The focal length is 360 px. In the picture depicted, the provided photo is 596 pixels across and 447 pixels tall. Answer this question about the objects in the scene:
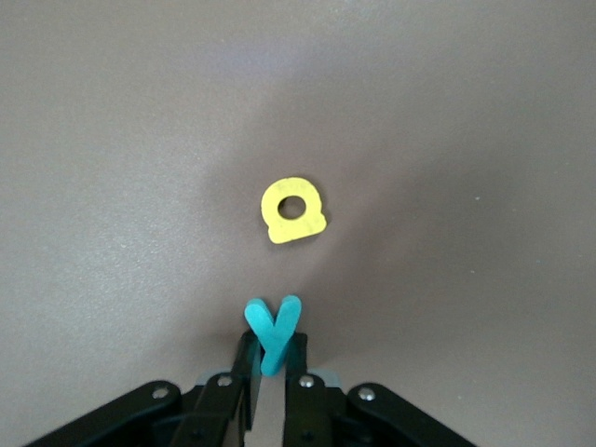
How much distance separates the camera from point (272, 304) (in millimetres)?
158

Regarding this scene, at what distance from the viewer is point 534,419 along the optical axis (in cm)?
16.8

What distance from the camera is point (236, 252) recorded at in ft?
0.51

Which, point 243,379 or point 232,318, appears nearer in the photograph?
point 243,379

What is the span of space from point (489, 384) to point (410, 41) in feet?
0.52

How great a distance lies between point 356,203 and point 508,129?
7.5 centimetres

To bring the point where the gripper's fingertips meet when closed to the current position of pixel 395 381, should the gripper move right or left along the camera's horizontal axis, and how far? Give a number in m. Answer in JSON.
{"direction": "right", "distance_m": 0.054}

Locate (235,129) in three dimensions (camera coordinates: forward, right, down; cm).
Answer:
(15.2, -2.7, -4.0)

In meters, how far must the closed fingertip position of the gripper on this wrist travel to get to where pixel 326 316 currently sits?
0.03

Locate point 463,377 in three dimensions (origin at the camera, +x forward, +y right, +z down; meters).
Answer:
(0.165, 0.075, 0.070)

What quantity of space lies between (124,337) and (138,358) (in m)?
0.01

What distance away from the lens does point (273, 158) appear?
15.3cm

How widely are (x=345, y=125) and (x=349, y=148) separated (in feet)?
0.03

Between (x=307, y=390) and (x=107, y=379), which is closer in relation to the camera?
(x=307, y=390)

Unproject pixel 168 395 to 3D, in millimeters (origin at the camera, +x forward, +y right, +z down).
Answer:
(110, -40, 52)

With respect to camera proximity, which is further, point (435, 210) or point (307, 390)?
point (435, 210)

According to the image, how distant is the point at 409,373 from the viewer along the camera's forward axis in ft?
0.54

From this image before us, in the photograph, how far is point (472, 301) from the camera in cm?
16.2

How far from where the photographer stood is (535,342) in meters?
0.17

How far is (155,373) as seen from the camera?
15.8 centimetres

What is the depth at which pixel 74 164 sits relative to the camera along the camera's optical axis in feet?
0.49

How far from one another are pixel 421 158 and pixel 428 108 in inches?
0.85

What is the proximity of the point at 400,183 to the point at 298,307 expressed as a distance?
0.226 feet

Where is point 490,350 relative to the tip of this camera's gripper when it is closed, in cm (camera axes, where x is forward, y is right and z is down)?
(0.1, 9.8, -0.2)
